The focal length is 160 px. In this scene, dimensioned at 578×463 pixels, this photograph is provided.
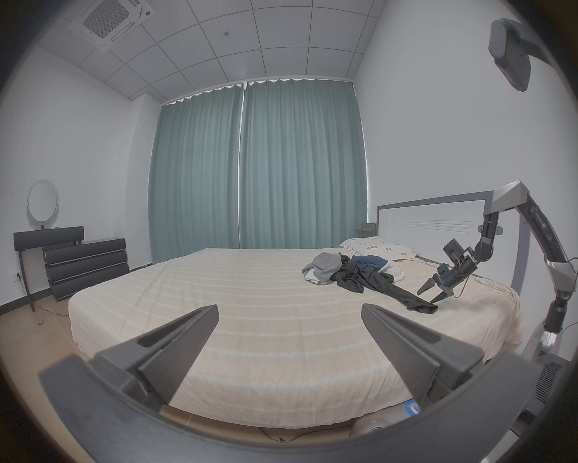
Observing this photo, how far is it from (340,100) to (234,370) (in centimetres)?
285.7

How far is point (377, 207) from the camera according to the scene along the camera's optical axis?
5.249ft

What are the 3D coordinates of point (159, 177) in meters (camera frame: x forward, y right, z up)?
(1.973, -2.066, 0.855)

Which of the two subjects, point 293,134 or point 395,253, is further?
point 293,134

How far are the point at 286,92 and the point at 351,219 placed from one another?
6.851 ft

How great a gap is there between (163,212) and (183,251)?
710mm

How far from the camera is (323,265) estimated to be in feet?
2.523

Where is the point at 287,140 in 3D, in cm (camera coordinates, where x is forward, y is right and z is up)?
(188.6, -0.4, 119.6)

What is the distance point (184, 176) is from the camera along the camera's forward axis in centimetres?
196.4

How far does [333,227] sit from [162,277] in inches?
71.97

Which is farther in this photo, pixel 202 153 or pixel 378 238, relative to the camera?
pixel 202 153

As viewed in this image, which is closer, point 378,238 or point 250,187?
point 378,238

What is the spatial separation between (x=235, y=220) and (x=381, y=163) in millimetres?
1900

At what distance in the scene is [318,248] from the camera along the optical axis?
6.489 feet

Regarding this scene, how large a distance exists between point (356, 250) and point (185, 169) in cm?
246.6

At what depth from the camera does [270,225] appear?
1.975 metres

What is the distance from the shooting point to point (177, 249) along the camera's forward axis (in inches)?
80.78

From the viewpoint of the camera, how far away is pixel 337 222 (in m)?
1.959

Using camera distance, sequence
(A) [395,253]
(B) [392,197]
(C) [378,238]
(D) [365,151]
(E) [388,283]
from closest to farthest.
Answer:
(E) [388,283]
(A) [395,253]
(B) [392,197]
(C) [378,238]
(D) [365,151]

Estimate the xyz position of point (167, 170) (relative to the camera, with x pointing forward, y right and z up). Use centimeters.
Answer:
(196.2, -188.0, 95.2)

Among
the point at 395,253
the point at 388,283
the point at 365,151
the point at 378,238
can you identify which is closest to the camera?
the point at 388,283

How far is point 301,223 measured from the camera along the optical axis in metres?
1.959

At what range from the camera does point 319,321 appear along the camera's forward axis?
1.430ft
